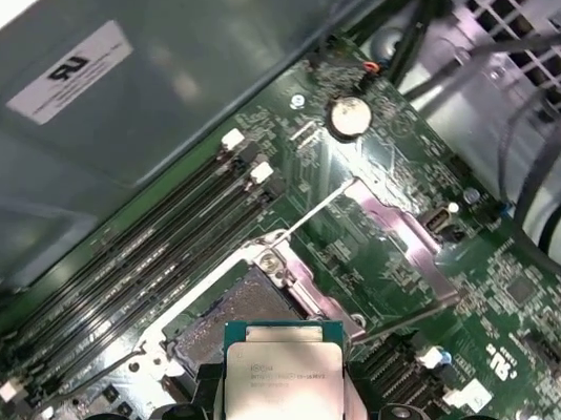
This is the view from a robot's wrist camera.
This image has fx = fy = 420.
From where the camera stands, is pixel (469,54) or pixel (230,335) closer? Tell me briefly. Should be pixel (230,335).
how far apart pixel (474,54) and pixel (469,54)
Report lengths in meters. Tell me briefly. roughly 0.003 m
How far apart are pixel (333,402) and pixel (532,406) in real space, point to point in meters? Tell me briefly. The distance is about 0.125 m.
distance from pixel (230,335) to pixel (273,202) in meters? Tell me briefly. About 0.076 m apart.
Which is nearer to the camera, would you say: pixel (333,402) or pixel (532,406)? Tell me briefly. I'd say pixel (333,402).
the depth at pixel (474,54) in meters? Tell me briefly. The depth is 0.236 m.
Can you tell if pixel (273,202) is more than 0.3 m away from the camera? no
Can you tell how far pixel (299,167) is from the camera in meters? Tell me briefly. The depth is 0.211 m.
